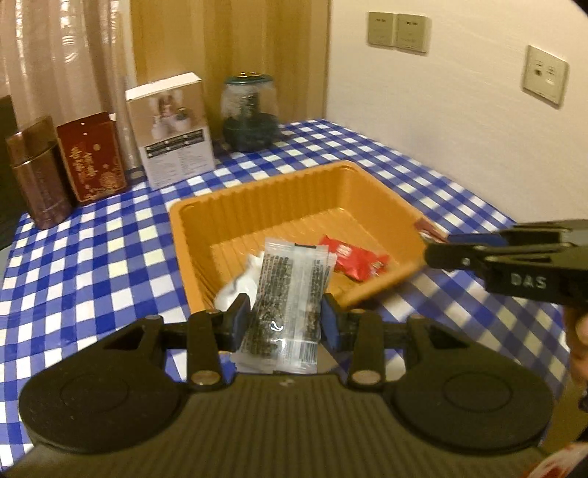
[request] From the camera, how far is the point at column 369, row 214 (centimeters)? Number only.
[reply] 37.1
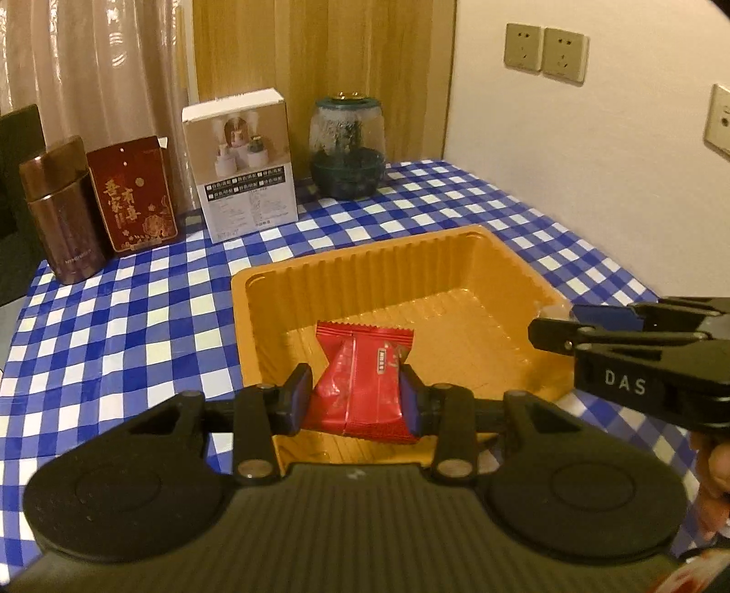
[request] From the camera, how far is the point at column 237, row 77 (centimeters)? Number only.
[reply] 43.7
